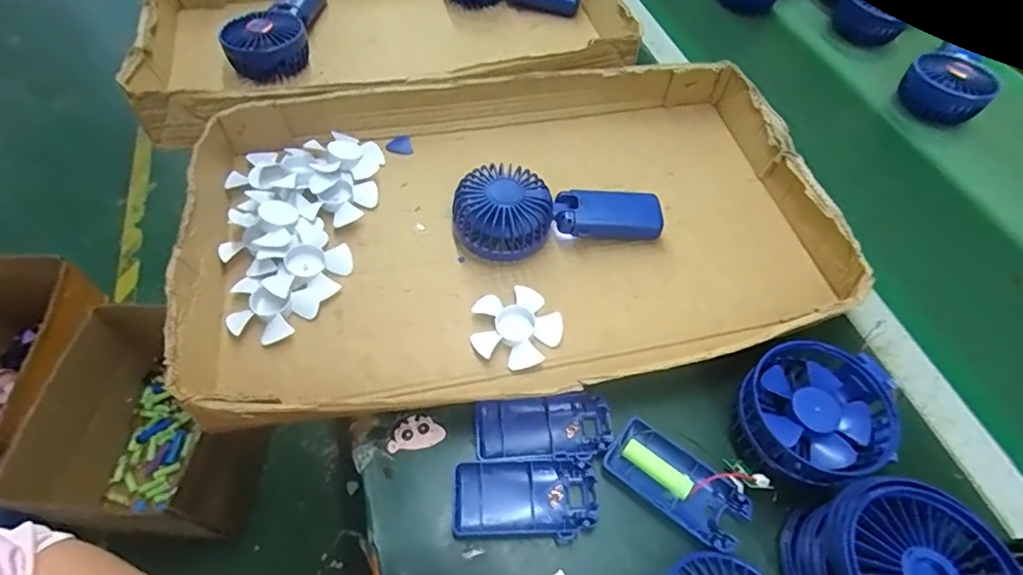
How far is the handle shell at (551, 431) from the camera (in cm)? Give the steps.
Edge pixels: (473, 426), (611, 426)
True span: about 9.7 cm
Span in pixels = 611 - 473 = 138 px
Focal length: about 520 px
Depth = focal length * true span / span in pixels = 520 * 9.7 / 138 = 36.6 cm
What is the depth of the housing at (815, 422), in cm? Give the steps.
Edge pixels: (732, 419), (900, 419)
True span: about 11.6 cm
Span in pixels = 900 - 732 = 168 px
Depth = focal length * true span / span in pixels = 520 * 11.6 / 168 = 35.9 cm
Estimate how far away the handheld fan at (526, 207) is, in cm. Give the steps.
Edge pixels: (452, 212), (662, 212)
True span: about 18.7 cm
Span in pixels = 662 - 452 = 210 px
Depth = focal length * true span / span in pixels = 520 * 18.7 / 210 = 46.3 cm
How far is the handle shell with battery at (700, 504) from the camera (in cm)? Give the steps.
Edge pixels: (609, 447), (737, 545)
True span: about 10.9 cm
Span in pixels = sqrt((737 - 609)^2 + (545 - 447)^2) = 161 px
Depth = focal length * true span / span in pixels = 520 * 10.9 / 161 = 35.2 cm
